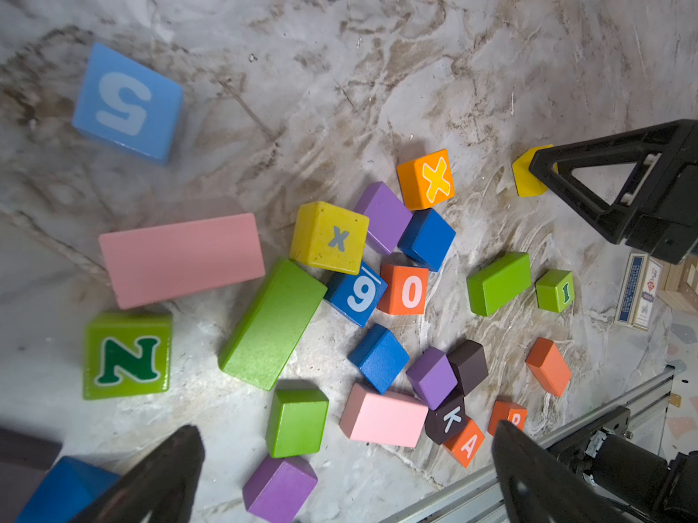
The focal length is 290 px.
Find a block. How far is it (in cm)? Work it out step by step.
Pixel: (126, 115)
Edge pixels: (115, 144), (144, 66)
Size in the image = sqrt((144 - 115)**2 + (144 - 66)**2) = 83 px
True size ~ 3.1 cm
Distance from the camera = focal length * true size / size in the image = 290 * 3.1 / 83 = 10.8 cm
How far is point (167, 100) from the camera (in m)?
0.118
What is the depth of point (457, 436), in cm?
23.8
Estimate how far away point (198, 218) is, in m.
0.142
